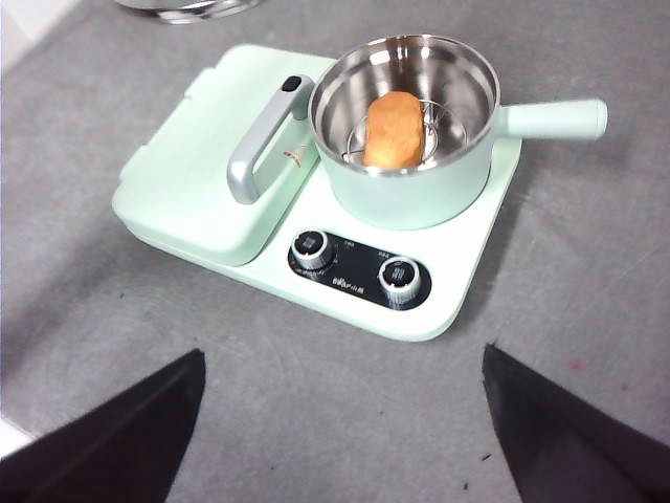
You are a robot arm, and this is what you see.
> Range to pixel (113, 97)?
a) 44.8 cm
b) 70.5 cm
b)
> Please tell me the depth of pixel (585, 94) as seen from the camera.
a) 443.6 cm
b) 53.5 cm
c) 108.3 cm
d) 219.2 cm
b)
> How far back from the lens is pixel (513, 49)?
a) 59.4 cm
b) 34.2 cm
a)
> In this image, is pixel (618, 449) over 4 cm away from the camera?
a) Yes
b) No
a)
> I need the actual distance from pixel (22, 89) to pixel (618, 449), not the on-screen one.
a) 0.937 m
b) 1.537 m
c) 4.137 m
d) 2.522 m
a)
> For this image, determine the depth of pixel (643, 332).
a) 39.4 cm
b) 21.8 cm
a)
